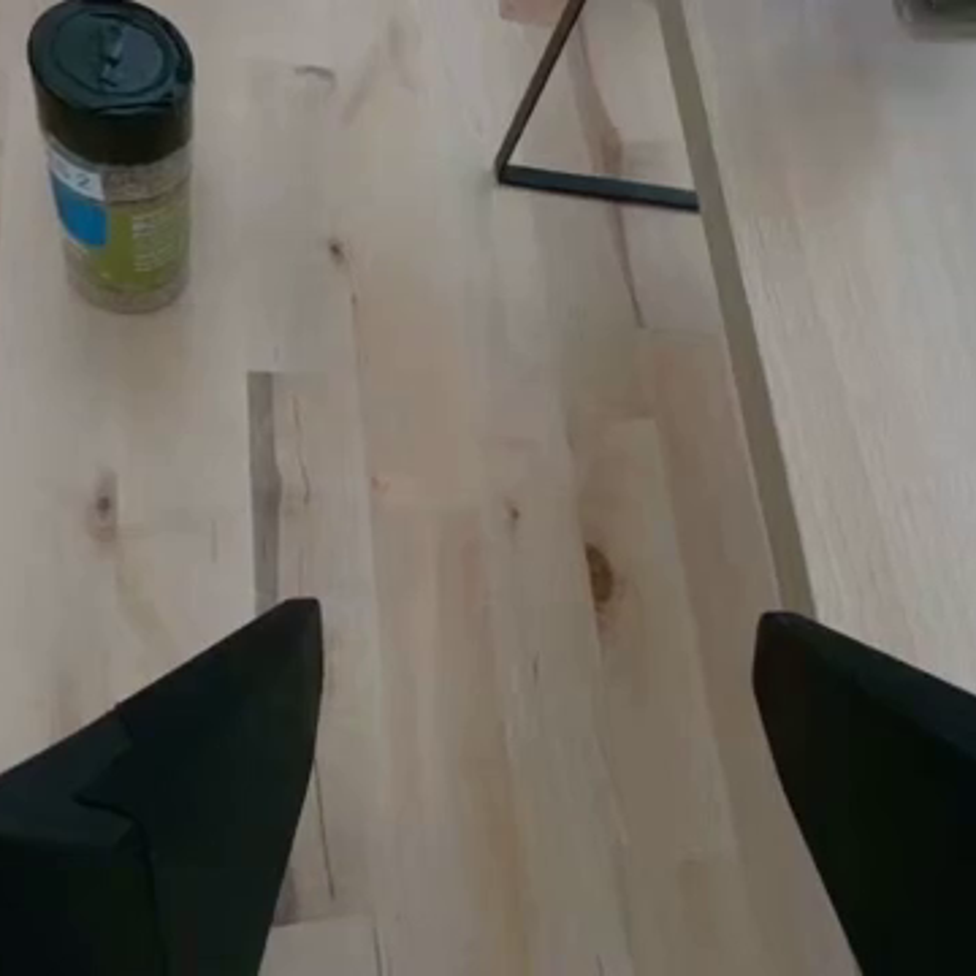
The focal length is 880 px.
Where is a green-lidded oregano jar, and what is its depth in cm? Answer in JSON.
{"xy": [112, 55], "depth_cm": 24.4}
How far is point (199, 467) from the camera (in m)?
0.32
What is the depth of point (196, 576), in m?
0.31
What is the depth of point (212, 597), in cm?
30.8
